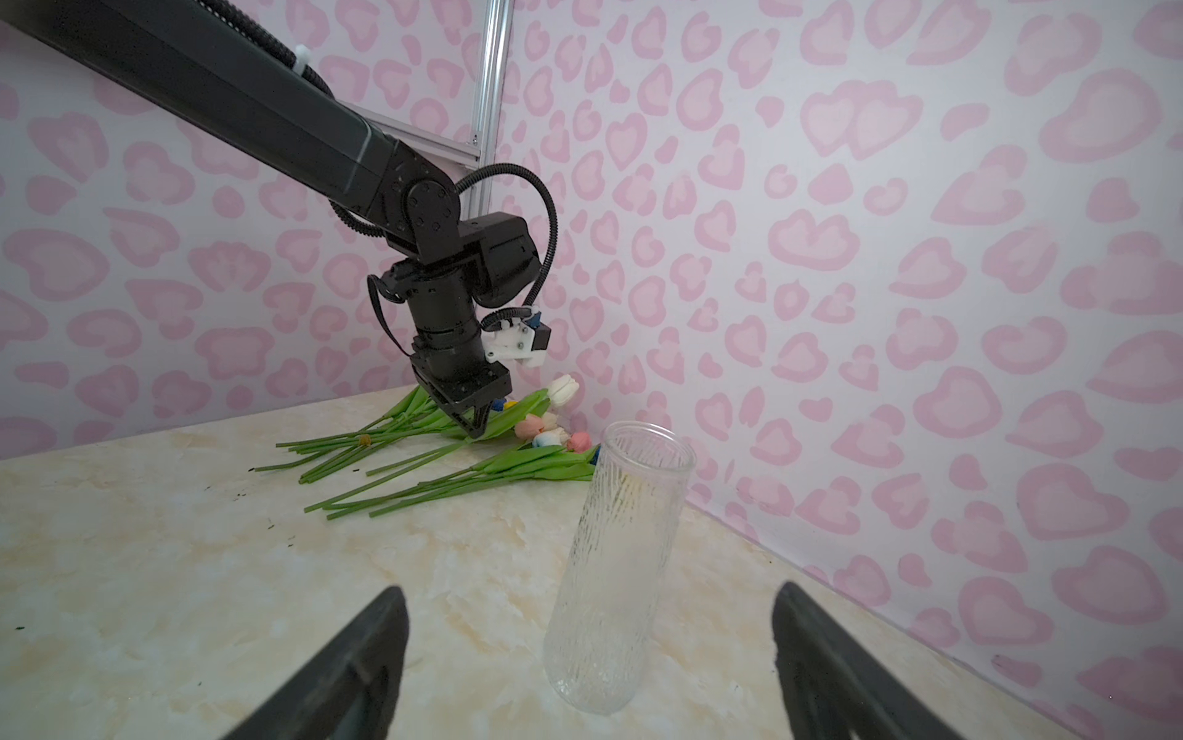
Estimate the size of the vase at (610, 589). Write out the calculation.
Physical size ≈ 21.1 cm
Edge pixels: (581, 710), (650, 424)
Apparent size = √((650 − 581)² + (710 − 424)²) = 294 px
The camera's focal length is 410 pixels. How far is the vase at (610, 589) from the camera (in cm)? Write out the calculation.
Distance = focal length × physical size ÷ apparent size = 410 × 21.1 ÷ 294 = 29.4 cm
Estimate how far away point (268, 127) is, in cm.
24.3
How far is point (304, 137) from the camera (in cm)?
25.6
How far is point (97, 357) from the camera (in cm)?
49.8
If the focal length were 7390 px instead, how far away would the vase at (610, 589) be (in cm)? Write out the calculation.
Distance = focal length × physical size ÷ apparent size = 7390 × 21.1 ÷ 294 = 530.4 cm
